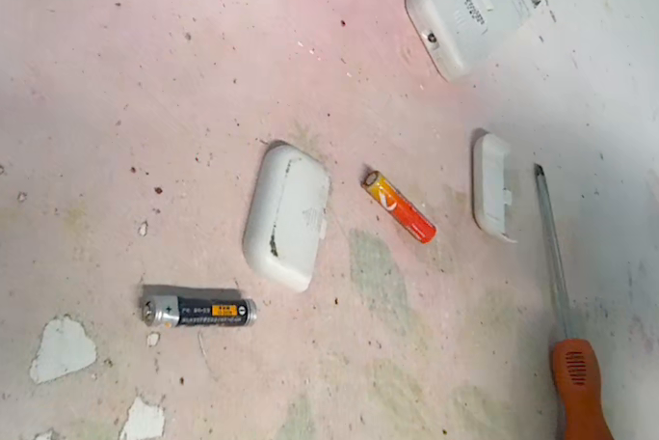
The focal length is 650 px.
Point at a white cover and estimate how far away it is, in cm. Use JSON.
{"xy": [284, 217], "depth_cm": 26.3}
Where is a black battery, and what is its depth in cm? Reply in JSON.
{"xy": [197, 309], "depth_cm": 22.9}
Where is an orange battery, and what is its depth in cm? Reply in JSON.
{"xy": [398, 207], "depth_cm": 31.0}
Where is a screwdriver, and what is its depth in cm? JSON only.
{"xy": [554, 256], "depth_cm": 39.4}
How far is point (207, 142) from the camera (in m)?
0.262
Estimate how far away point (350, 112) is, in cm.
31.7
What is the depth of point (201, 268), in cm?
24.5
